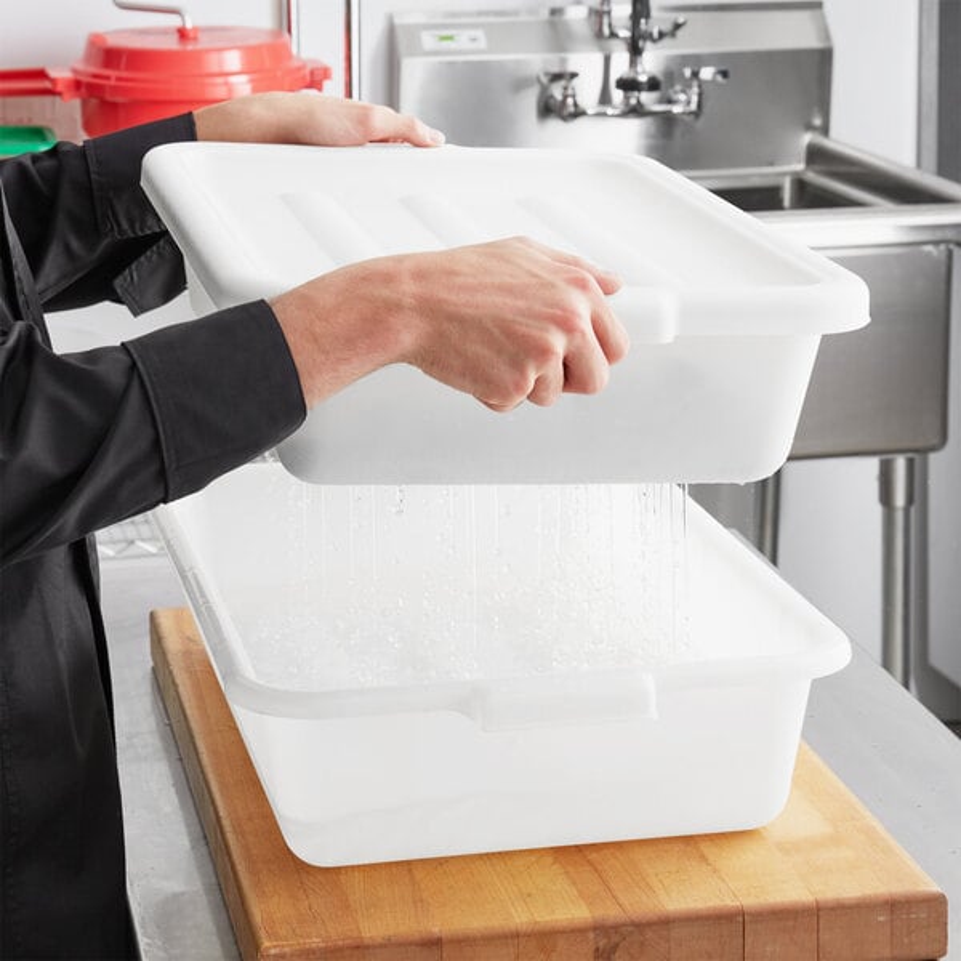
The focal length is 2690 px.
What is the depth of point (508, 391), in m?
1.62
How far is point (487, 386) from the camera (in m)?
1.63
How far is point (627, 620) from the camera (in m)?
1.95
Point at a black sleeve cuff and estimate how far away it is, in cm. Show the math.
Position in the image: (218, 391)
Opposite edges: (175, 498), (253, 301)
Size in pixels = √((253 - 175)² + (498 - 301)²) = 212 px
True size ≈ 13.1 cm
Depth = focal length × true size / size in pixels = 2690 × 13.1 / 212 = 166.2 cm
